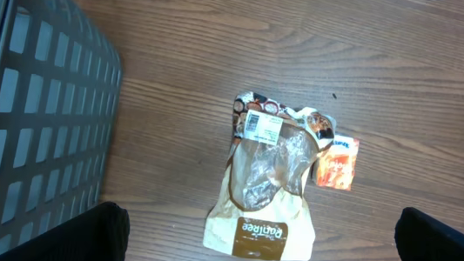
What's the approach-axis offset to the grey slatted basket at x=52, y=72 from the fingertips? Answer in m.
0.133 m
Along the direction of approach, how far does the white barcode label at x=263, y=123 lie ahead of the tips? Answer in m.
0.267 m
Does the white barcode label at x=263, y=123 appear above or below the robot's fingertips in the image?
above
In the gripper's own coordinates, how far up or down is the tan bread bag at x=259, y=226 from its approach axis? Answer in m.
0.219 m down
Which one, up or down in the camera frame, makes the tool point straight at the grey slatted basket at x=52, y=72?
up
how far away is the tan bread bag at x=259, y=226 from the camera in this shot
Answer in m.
0.374 m
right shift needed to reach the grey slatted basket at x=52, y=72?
no
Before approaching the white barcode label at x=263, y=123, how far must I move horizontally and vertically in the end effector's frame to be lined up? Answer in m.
0.004 m right, 0.099 m down
